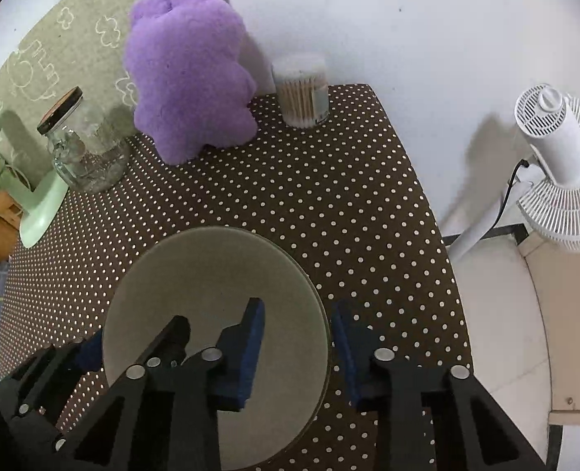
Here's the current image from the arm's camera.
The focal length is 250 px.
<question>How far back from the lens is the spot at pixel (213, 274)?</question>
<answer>14.1 cm</answer>
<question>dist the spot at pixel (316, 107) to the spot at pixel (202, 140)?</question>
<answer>12.4 cm</answer>
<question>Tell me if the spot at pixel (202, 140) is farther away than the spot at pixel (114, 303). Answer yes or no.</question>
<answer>Yes</answer>
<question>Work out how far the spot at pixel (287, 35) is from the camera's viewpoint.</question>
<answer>24.8 cm</answer>
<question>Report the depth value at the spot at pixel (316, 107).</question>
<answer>24.1 cm</answer>
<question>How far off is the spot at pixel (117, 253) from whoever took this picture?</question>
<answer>22.4 cm</answer>
